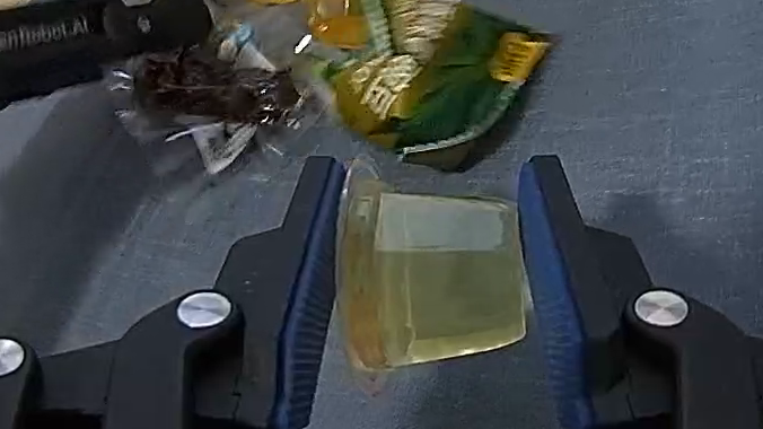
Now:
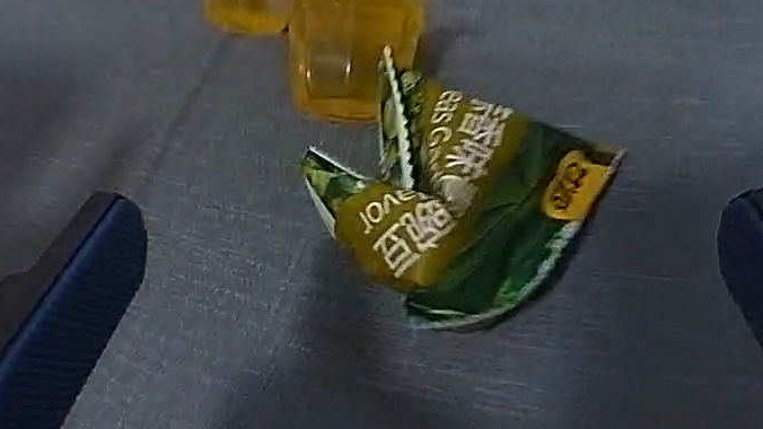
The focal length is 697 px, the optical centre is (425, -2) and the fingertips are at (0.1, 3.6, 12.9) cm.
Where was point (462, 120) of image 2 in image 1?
[422, 6]
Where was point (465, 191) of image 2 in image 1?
[426, 47]
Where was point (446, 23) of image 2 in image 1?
out of view
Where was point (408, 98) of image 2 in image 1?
[385, 2]
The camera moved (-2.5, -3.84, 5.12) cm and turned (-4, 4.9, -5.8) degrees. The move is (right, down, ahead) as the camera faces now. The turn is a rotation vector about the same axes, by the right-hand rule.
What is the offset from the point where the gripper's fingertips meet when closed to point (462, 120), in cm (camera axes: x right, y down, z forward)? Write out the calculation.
Match in image 1: (422, 6)
Lens distortion: small
Without the rotation = (422, 6) rotated by (4, -4.9, 5.8) degrees = (364, -46)
Shift in y = -46 - 120 = -166 px
Pixels from centre = -46 - (-2) = -44 px
Depth = (focal length · move down - pixels from centre · move ahead) / shift = (697 · (-3.84) - (-44) · 5.12) / (-166) = (-2676.48 - (-225.28)) / (-166) = -2451.2 / (-166) = 14.8 cm
Right of the camera = (x - centre x) · depth / focal length = (462 - 425) · 14.8 / 697 = 0.8 cm
Down from the camera = (y - centre y) · depth / focal length = (120 - (-2)) · 14.8 / 697 = 2.6 cm
Offset = (right, down, depth) - fingertips = (0.8, 2.6, 14.8) - (0.1, 3.6, 12.9) = (0.7, -1.0, 1.9) cm
Between the fingers? no
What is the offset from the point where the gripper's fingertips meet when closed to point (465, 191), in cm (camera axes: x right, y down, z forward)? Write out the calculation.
Match in image 1: (426, 47)
Lens distortion: small
Without the rotation = (426, 47) rotated by (4, -4.9, 5.8) degrees = (364, -5)
Shift in y = -5 - 191 = -196 px
Pixels from centre = -5 - (-2) = -3 px
Depth = (focal length · move down - pixels from centre · move ahead) / shift = (697 · (-3.84) - (-3) · 5.12) / (-196) = (-2676.48 - (-15.36)) / (-196) = -2661.12 / (-196) = 13.6 cm
Right of the camera = (x - centre x) · depth / focal length = (465 - 425) · 13.6 / 697 = 0.8 cm
Down from the camera = (y - centre y) · depth / focal length = (191 - (-2)) · 13.6 / 697 = 3.8 cm
Offset = (right, down, depth) - fingertips = (0.8, 3.8, 13.6) - (0.1, 3.6, 12.9) = (0.7, 0.2, 0.7) cm
Between the fingers? maybe
